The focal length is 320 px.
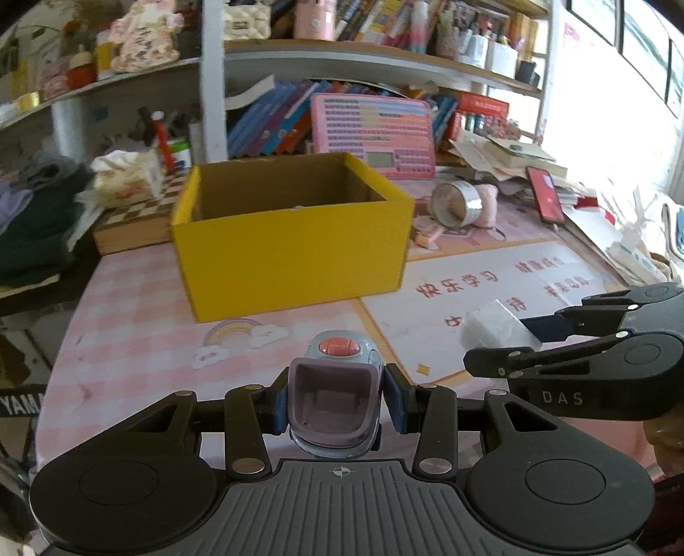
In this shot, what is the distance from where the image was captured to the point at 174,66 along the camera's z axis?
49.6cm

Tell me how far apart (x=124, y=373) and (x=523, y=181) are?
84.6cm

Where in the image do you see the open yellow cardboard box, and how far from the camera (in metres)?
[290, 249], 0.301 metres

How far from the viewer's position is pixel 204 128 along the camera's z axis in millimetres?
560

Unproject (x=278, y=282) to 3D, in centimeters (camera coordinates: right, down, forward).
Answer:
(-6.6, -1.2, 32.2)

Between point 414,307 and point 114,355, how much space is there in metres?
0.34

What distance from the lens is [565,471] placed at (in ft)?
0.16

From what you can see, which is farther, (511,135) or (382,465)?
(511,135)

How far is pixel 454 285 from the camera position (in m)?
0.40

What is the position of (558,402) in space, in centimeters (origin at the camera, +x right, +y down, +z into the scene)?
(8.9, 4.4, 10.5)

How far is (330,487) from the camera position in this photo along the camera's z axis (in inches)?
2.12

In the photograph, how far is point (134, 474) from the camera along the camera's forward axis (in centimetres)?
4.9

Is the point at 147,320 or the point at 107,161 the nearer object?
the point at 147,320

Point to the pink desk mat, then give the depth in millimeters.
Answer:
(129, 324), 309 millimeters

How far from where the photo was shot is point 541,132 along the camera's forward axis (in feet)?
2.55

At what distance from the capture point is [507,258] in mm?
472

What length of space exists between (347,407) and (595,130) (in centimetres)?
200.5

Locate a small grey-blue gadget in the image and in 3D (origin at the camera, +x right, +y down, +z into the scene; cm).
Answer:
(336,397), at (-0.3, 4.0, 12.2)

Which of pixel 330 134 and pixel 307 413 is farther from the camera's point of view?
pixel 330 134

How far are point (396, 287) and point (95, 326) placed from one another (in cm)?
37.3
